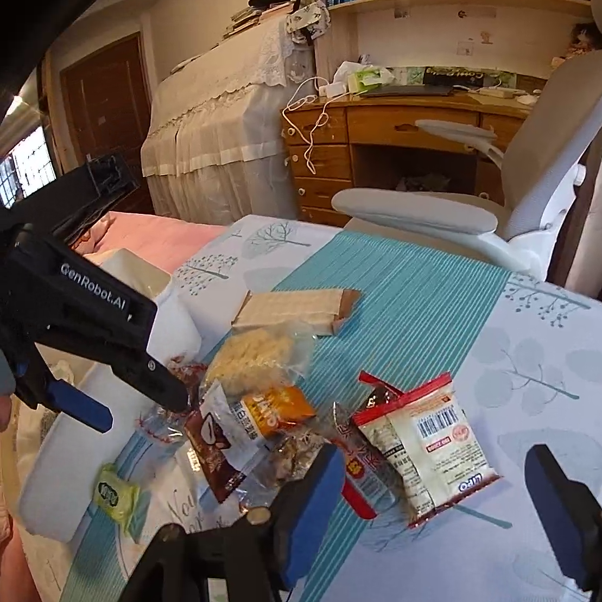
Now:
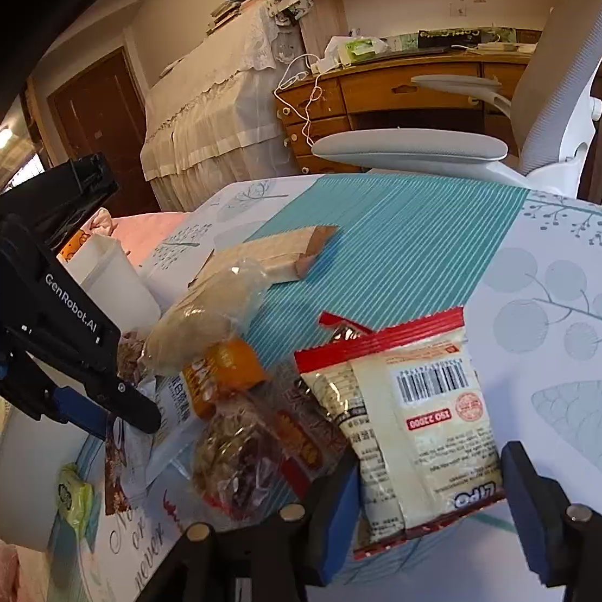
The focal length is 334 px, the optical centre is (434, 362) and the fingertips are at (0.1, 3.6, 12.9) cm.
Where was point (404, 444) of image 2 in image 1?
[427, 460]
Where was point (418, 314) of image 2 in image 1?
[425, 375]
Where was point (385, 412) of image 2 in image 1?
[415, 445]
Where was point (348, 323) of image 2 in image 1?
[384, 383]
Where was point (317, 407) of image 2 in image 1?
[363, 439]
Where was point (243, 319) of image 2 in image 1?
[295, 367]
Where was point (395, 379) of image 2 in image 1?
[416, 425]
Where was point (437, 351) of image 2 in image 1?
[437, 401]
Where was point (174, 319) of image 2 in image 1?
[233, 359]
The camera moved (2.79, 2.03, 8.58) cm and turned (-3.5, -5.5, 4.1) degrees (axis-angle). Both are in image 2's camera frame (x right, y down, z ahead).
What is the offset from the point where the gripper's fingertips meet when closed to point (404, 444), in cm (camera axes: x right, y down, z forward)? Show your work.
Match in image 1: (427, 460)
Lens distortion: small
With the camera's turn undone = (427, 460) rotated by (3.5, 5.5, -4.1) degrees = (465, 438)
Shift in x = 465 - 404 = 61 px
Pixels from centre = 465 - 434 = 31 px
Depth = (focal length · move right - pixels from centre · move ahead) / shift = (334 · 2.79 - 31 · 8.58) / 61 = (931.86 - 265.98) / 61 = 665.88 / 61 = 10.9 cm
Right of the camera = (x - centre x) · depth / focal length = (404 - 434) · 10.9 / 334 = -1.0 cm
Down from the camera = (y - centre y) · depth / focal length = (444 - 362) · 10.9 / 334 = 2.7 cm
Offset = (right, down, depth) - fingertips = (-1.0, 2.7, 10.9) - (0.1, 3.6, 12.9) = (-1.1, -0.9, -2.0) cm
If I closed now, would that point be between the fingertips? maybe
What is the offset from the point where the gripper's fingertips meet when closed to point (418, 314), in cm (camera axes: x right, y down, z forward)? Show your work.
Match in image 1: (425, 375)
Lens distortion: small
With the camera's turn undone = (425, 375) rotated by (3.5, 5.5, -4.1) degrees = (457, 354)
Shift in y = 354 - 314 = 40 px
Pixels from centre = 354 - 362 = -8 px
Depth = (focal length · move down - pixels from centre · move ahead) / shift = (334 · 2.03 - (-8) · 8.58) / 40 = (678.02 - (-68.64)) / 40 = 746.66 / 40 = 18.7 cm
Right of the camera = (x - centre x) · depth / focal length = (418 - 434) · 18.7 / 334 = -0.9 cm
Down from the camera = (y - centre y) · depth / focal length = (314 - 362) · 18.7 / 334 = -2.7 cm
Offset = (right, down, depth) - fingertips = (-0.9, -2.7, 18.7) - (0.1, 3.6, 12.9) = (-1.0, -6.3, 5.8) cm
If I closed now, would that point be between the fingertips? no
